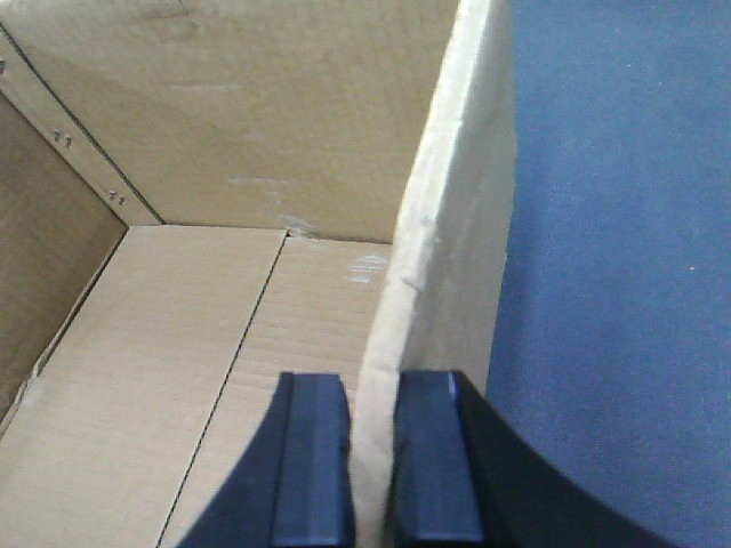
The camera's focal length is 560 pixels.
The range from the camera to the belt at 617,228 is 0.497 m.
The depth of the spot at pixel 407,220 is 0.107 m.
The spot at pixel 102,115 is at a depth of 0.338 m.
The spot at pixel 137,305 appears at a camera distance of 0.385 m.
